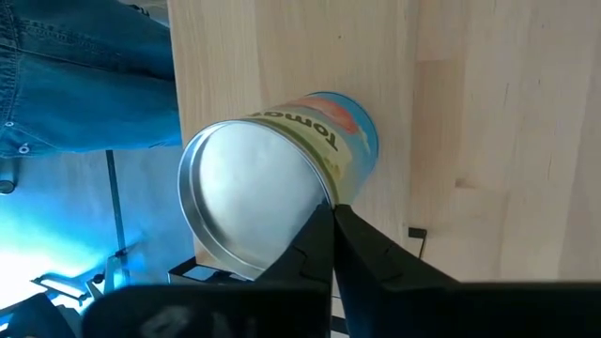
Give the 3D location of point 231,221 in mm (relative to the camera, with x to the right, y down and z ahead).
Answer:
(-30, 24, 132)

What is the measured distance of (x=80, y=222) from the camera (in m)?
2.082

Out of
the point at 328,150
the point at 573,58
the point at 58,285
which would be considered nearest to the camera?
the point at 328,150

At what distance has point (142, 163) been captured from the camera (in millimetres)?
1754

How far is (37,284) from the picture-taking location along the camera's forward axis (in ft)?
7.308

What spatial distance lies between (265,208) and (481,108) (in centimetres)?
26.4

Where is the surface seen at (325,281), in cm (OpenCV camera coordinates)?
(0.5, 2.1, 5.6)

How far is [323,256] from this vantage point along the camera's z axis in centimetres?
6.5

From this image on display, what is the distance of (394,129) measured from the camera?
0.188m

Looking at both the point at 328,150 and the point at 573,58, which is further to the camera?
the point at 573,58

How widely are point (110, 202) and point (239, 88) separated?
2.034 m

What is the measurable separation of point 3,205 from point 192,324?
3541 millimetres

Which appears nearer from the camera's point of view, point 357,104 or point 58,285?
point 357,104

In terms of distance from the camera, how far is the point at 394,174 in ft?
0.633

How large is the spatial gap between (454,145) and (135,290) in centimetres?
32.8

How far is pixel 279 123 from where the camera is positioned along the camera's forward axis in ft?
0.377

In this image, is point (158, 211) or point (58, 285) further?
point (58, 285)

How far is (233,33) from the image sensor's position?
0.227 m

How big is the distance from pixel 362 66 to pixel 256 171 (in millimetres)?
110

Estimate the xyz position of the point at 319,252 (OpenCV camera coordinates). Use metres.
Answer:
(0.005, 0.019, 0.067)

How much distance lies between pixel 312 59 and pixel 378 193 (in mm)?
101

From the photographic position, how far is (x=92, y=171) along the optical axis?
1911 millimetres

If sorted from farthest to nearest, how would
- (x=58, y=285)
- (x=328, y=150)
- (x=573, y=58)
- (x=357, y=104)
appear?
(x=58, y=285) > (x=573, y=58) > (x=357, y=104) > (x=328, y=150)
